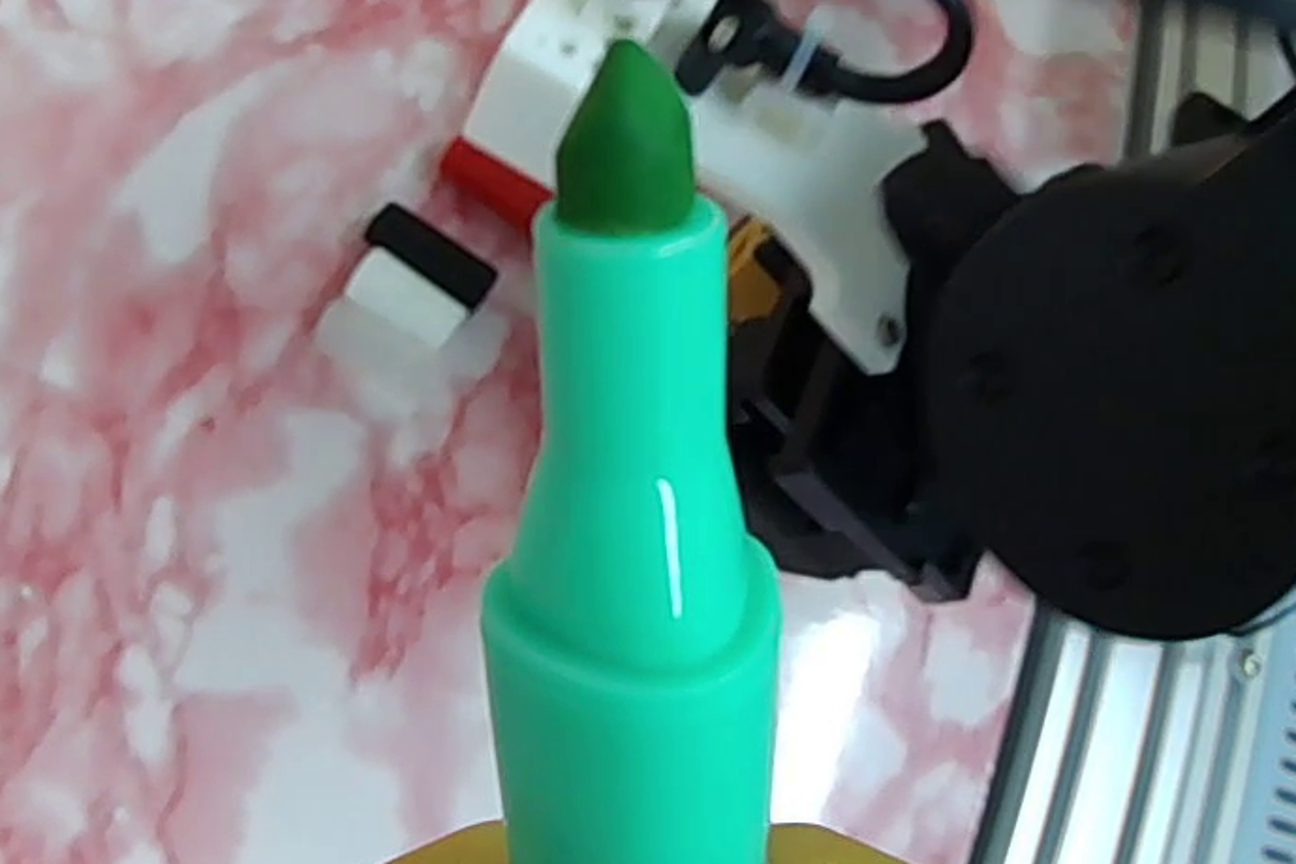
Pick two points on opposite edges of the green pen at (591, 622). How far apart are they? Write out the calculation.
Physical size ≈ 1.4 cm
Edges: (481, 622), (782, 622)
Apparent size = 782 - 481 = 301 px
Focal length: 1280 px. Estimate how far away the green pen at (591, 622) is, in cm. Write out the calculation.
Distance = focal length · physical size / apparent size = 1280 · 1.4 / 301 = 6.0 cm
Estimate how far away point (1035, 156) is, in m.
0.449
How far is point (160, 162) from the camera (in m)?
0.347
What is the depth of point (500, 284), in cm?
36.2
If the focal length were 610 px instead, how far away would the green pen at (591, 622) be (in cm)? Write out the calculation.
Distance = focal length · physical size / apparent size = 610 · 1.4 / 301 = 2.8 cm
